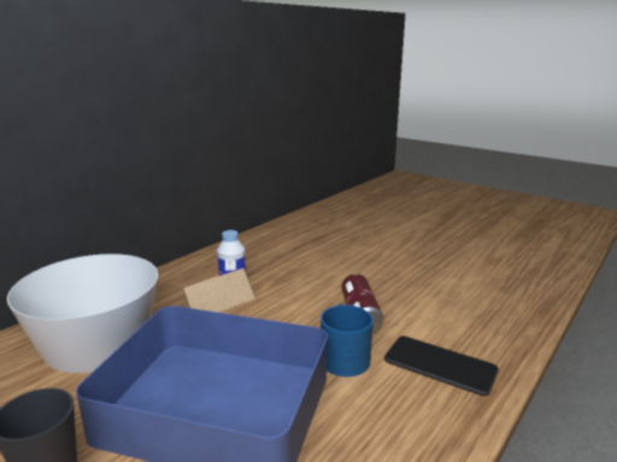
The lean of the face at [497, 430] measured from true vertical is 90 degrees.
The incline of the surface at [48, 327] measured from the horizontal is 77 degrees.
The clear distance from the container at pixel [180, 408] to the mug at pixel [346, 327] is 0.3 inches.
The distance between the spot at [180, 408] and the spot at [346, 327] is 11.0 inches.
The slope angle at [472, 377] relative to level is 0 degrees.
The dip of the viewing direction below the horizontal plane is 22 degrees.
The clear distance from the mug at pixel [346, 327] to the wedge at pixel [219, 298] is 7.7 inches.
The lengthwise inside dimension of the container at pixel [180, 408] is 10.5 inches.
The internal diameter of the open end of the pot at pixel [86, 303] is 8.4 inches.
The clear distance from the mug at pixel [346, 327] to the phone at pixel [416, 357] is 0.8 inches.
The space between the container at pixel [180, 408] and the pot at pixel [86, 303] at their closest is 0.7 inches.
